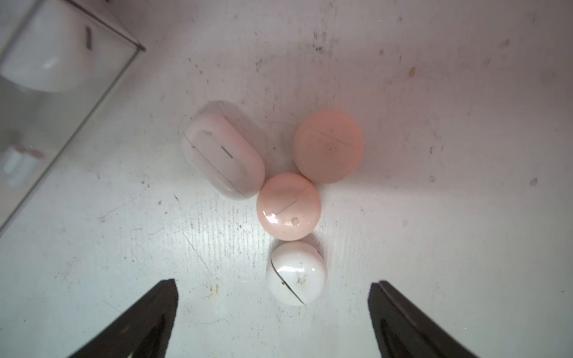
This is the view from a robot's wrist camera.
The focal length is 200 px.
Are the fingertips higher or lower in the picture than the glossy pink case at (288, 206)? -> lower
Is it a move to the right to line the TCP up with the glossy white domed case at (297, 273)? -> yep
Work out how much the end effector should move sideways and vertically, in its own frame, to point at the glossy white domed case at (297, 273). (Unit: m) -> right 0.015 m, down 0.043 m
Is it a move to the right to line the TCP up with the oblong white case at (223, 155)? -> nope
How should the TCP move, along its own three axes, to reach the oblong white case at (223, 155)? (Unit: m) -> left 0.037 m, up 0.040 m, forward 0.066 m
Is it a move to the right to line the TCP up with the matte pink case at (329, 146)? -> yep
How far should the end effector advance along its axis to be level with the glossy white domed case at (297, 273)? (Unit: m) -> 0.046 m
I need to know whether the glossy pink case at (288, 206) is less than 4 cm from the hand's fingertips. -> nope
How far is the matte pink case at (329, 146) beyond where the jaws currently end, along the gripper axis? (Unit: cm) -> 6.9 cm
